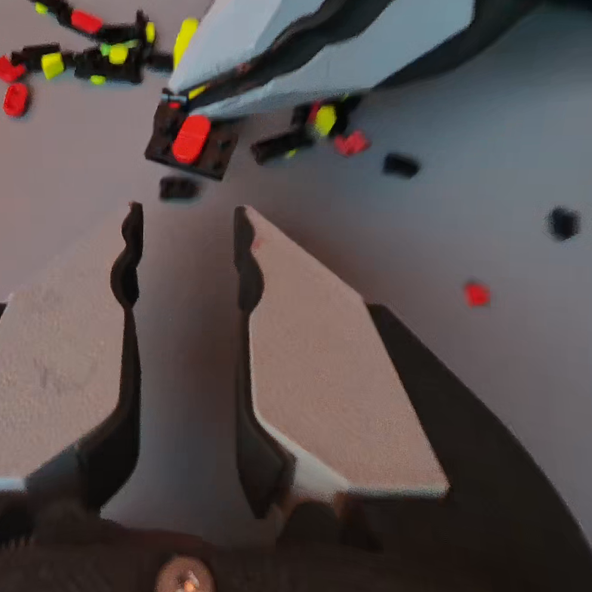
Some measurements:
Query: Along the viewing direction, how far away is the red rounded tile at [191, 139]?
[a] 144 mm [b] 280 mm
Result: [a] 144 mm
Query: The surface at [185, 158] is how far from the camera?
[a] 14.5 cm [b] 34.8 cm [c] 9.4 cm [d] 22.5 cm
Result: [a] 14.5 cm
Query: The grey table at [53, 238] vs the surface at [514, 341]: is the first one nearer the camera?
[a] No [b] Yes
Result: [b] Yes
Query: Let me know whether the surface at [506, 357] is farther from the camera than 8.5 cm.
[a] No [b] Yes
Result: [b] Yes
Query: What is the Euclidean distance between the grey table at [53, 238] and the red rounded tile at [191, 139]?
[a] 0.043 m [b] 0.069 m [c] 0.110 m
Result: [b] 0.069 m
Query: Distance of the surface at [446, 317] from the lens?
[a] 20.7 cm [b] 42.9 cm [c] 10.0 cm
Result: [a] 20.7 cm
